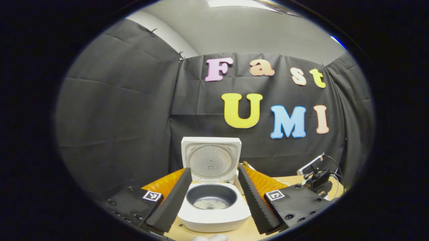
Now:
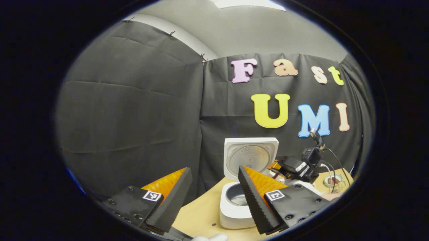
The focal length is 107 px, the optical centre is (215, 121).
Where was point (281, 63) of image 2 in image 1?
[258, 63]
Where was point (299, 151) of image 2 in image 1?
[272, 153]
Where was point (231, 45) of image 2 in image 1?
[213, 45]
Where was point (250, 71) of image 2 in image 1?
[224, 70]
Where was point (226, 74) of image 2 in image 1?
[200, 72]
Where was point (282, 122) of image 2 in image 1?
[252, 122]
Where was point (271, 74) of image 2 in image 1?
[246, 73]
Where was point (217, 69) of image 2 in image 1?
[192, 67]
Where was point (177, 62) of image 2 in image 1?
[152, 59]
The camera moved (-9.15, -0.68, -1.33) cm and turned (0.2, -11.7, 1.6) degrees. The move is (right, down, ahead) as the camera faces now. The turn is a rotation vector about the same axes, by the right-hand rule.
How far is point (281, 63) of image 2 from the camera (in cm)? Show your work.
Match in image 1: (258, 63)
Lens distortion: too large to triangulate
Depth ≈ 83.2 cm
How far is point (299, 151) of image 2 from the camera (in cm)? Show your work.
Match in image 1: (272, 153)
Lens distortion: too large to triangulate
Depth ≈ 70.7 cm
